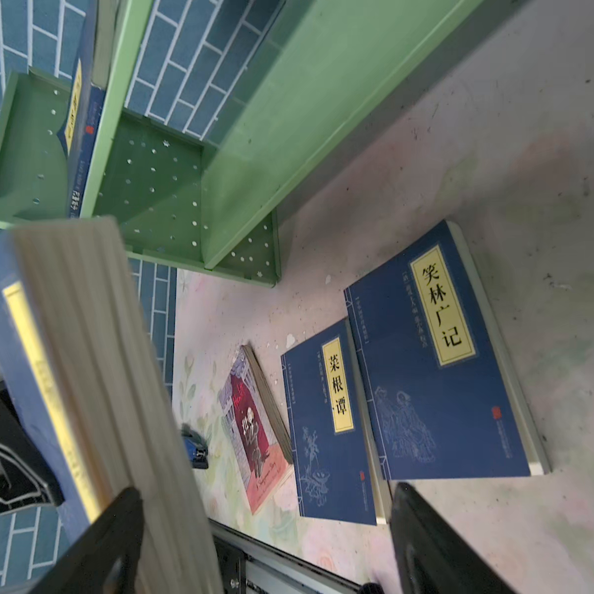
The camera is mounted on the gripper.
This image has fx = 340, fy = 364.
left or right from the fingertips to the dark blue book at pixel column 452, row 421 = right
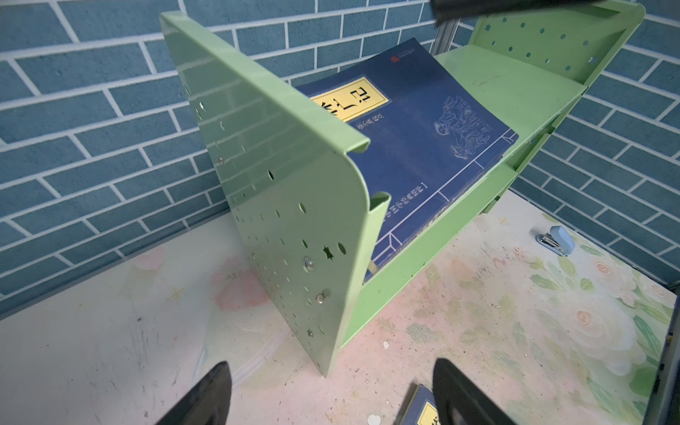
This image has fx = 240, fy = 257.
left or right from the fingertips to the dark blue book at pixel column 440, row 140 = right
